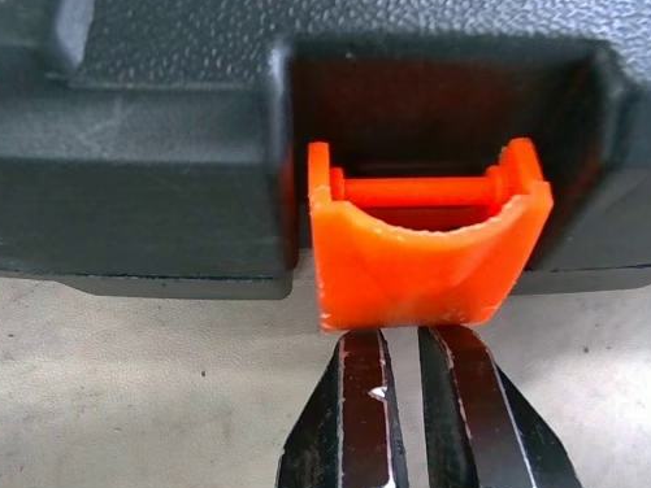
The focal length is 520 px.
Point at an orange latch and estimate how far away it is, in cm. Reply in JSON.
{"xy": [428, 260], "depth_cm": 6.3}
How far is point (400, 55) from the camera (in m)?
0.056
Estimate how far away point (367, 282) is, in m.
0.069
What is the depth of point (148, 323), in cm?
11.2
